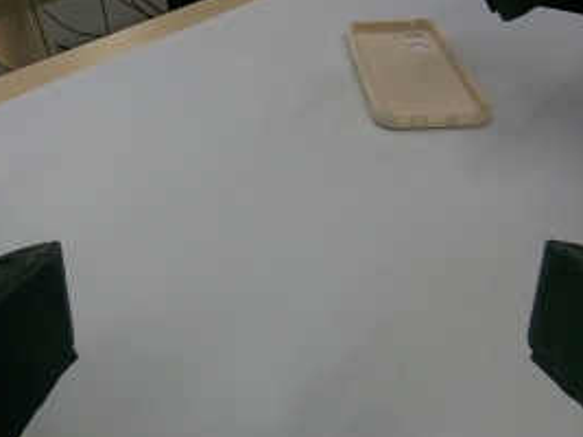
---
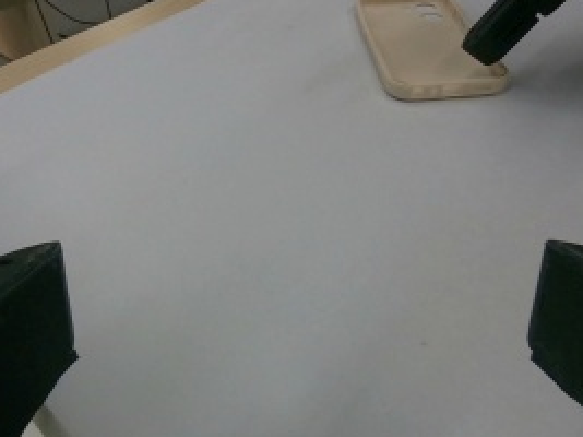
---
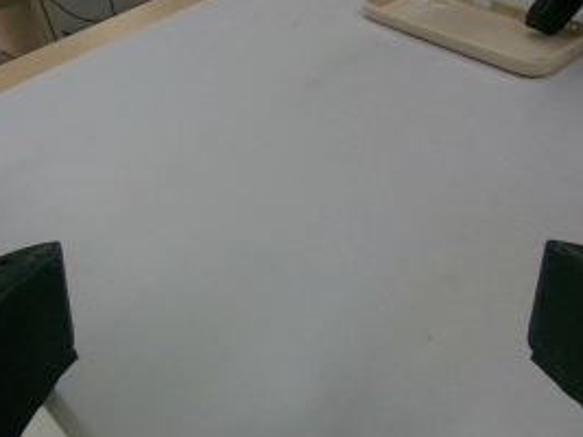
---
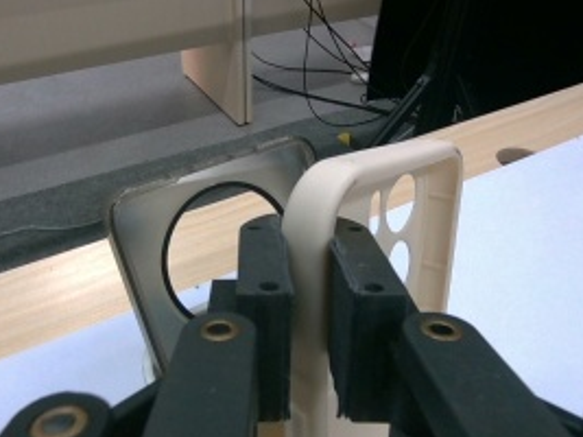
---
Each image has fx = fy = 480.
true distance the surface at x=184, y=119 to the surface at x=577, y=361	69 in
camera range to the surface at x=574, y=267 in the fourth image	13 in
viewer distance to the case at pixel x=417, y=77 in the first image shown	15 in
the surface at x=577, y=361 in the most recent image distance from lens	11 in
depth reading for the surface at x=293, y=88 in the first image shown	15 in
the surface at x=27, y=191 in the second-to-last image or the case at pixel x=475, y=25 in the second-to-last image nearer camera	the surface at x=27, y=191 in the second-to-last image
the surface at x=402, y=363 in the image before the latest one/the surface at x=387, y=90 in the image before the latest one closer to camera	the surface at x=402, y=363 in the image before the latest one
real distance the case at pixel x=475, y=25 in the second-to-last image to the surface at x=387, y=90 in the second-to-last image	5 in
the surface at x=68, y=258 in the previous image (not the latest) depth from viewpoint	9 in
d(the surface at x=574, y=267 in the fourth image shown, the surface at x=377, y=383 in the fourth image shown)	13 in
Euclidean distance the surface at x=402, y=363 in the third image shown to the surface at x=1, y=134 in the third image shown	12 in
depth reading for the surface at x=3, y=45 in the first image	70 in
